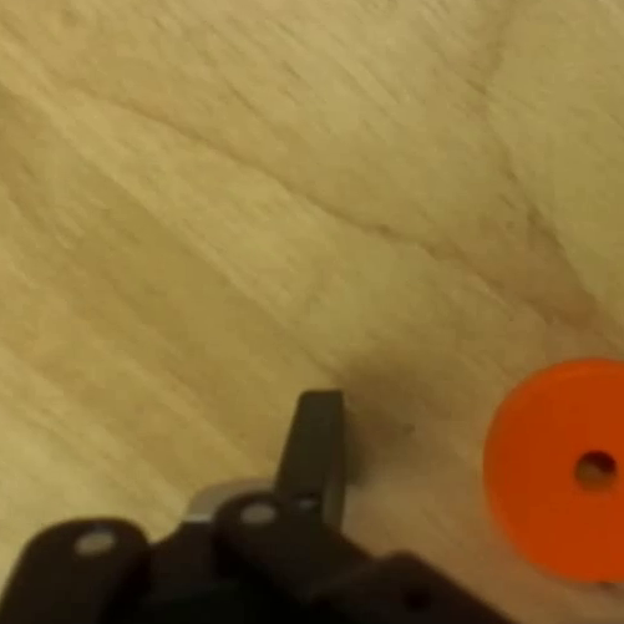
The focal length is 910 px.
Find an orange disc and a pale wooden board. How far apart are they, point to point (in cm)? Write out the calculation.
Orange disc: pixel (594, 458), depth ≈ 15.5 cm
Pale wooden board: pixel (118, 150), depth ≈ 16.0 cm
Offset across the image ≈ 9.8 cm
Depth offset = 16.0 − 15.5 = 0.5 cm
Total distance = √(offset across the image² + depth offset²) = √(9.8² + 0.5²) = 9.8 cm
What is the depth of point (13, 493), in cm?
16.7
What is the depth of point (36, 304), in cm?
16.4
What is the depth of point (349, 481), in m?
0.162
